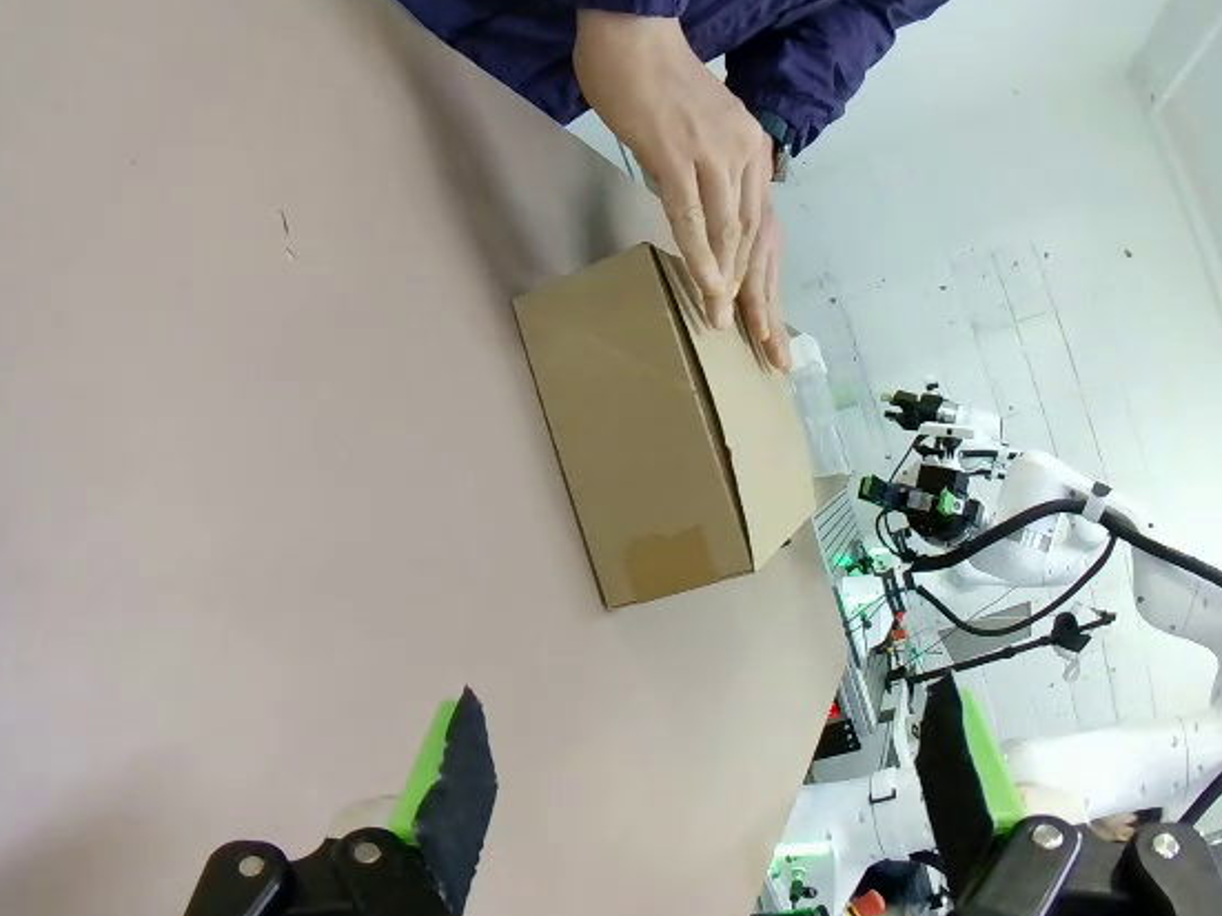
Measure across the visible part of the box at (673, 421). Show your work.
True size ≈ 17.3 cm
Opposite edges: (621, 254), (722, 578)
Size in pixels = √((722 - 621)² + (578 - 254)²) = 339 px
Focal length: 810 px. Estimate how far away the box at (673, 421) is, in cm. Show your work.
Distance from the camera = focal length × true size / size in pixels = 810 × 17.3 / 339 = 41.3 cm
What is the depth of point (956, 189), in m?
3.158
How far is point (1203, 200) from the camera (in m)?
2.707
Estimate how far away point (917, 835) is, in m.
0.847
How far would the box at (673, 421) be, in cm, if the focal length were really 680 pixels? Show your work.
Distance from the camera = focal length × true size / size in pixels = 680 × 17.3 / 339 = 34.7 cm
